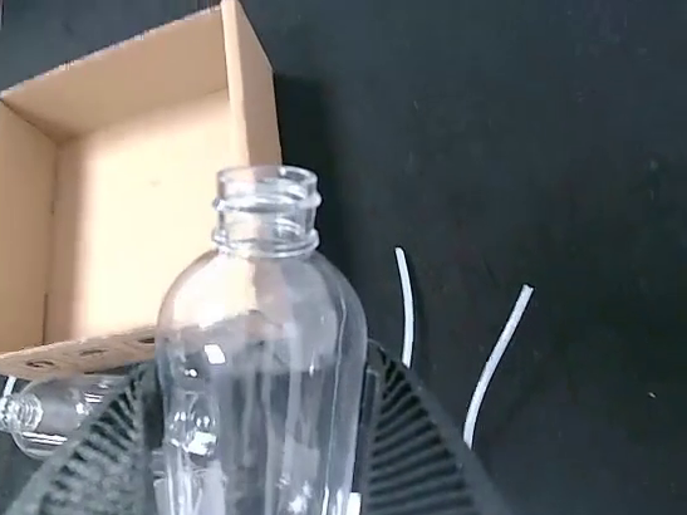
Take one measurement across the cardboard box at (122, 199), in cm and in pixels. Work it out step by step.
Physical size: about 17.1 cm
Edges: (101, 369), (144, 35)
Size in the image = sqrt((144 - 101)^2 + (369 - 35)^2) = 337 px
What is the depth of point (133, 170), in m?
0.34
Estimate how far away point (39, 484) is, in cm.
9.1
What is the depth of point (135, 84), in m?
0.32
